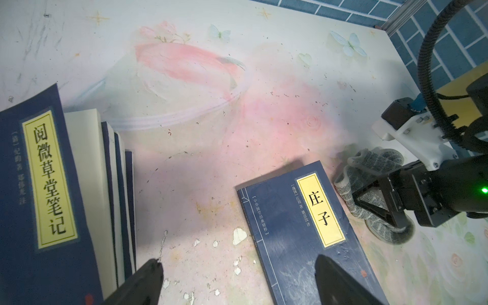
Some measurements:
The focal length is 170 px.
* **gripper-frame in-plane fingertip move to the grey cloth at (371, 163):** 219 millimeters to the right, then 40 millimeters down
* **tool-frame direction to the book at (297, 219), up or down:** down
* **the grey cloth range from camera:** 280 millimeters
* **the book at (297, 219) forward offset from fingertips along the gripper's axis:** 109 millimeters
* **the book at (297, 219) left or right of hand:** right
